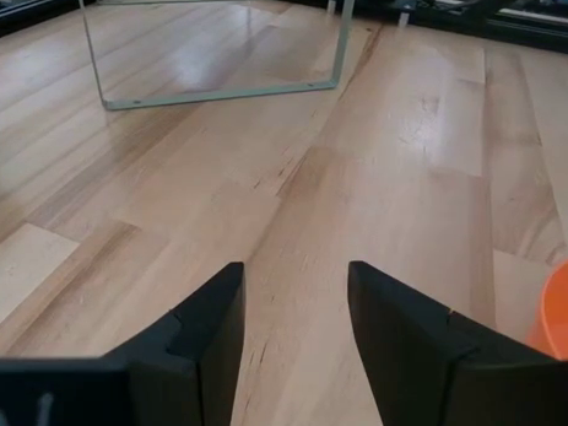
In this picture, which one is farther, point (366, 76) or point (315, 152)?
point (366, 76)

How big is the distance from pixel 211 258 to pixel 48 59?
1.063 feet

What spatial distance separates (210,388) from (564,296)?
197 millimetres

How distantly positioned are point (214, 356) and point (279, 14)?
1.923 feet

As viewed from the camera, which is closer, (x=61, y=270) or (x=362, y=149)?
(x=61, y=270)

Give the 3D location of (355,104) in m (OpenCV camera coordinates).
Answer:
(0.067, -0.103, 0.383)

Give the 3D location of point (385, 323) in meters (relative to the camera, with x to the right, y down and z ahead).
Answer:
(0.020, 0.022, 0.081)

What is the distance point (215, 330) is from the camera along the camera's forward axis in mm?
68

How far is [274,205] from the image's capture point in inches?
10.40

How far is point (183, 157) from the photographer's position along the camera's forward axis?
29.4 centimetres

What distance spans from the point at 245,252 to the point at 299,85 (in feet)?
0.74

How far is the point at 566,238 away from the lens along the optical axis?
272mm

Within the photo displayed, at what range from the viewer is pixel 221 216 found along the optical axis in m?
0.25

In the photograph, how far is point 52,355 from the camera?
0.17 m

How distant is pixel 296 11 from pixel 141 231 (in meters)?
0.47

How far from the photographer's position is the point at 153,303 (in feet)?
0.65

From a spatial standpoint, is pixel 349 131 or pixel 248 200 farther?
pixel 349 131

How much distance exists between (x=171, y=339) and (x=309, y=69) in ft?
1.36

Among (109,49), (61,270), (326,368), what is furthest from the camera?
(109,49)

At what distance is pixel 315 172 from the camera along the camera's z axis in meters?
0.30

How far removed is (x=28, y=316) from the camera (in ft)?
0.61

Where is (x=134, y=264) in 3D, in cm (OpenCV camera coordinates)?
(-8.3, 2.9, 21.6)

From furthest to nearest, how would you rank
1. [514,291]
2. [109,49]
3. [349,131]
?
[109,49] > [349,131] > [514,291]
